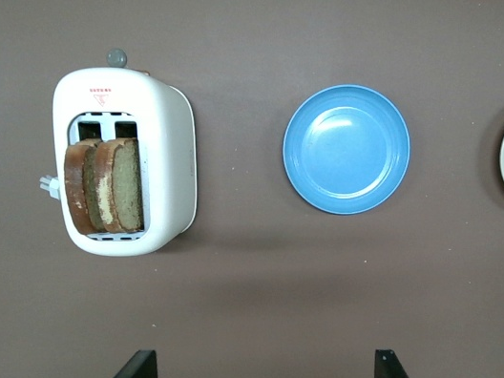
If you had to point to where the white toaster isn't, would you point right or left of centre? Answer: right
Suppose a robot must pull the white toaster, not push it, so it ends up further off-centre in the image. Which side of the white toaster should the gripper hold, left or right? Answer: left
